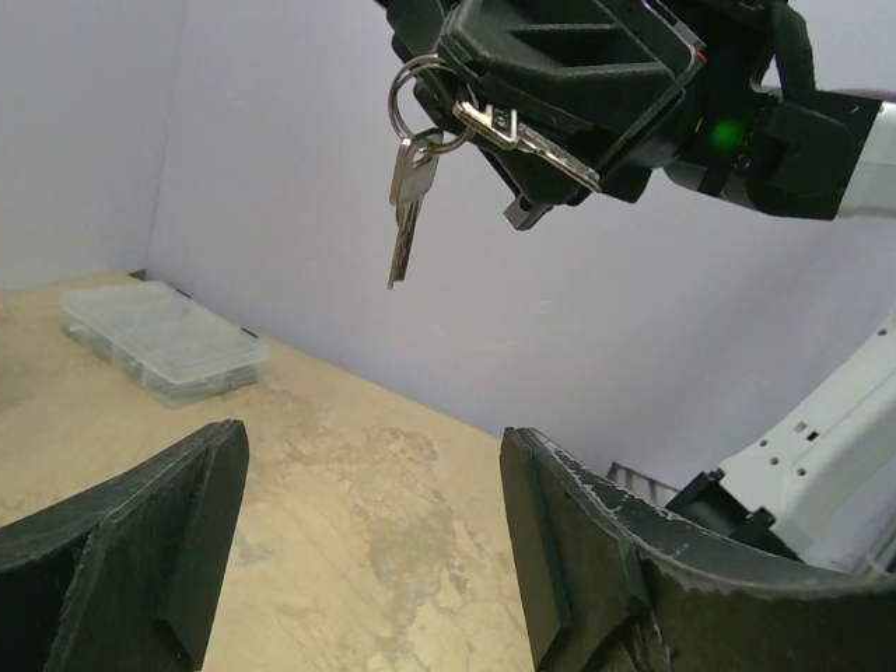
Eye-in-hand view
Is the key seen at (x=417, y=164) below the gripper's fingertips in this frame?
no

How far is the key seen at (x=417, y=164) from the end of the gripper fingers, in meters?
0.066 meters

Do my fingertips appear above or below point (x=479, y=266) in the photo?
below

